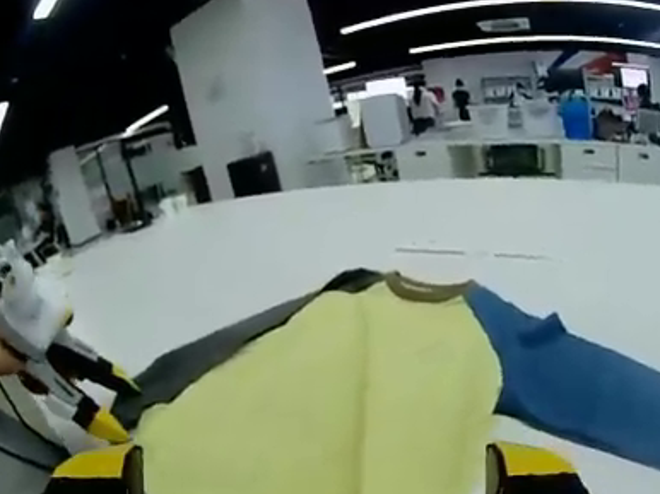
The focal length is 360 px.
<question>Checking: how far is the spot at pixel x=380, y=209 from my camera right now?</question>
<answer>0.92 m</answer>
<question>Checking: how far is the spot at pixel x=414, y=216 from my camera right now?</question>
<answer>0.81 m</answer>
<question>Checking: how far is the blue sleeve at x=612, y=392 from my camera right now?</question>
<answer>0.23 m</answer>
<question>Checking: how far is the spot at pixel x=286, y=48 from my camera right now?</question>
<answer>3.07 m</answer>
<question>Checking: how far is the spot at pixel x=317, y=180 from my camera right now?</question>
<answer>3.39 m</answer>
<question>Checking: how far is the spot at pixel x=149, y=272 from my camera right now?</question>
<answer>0.84 m</answer>
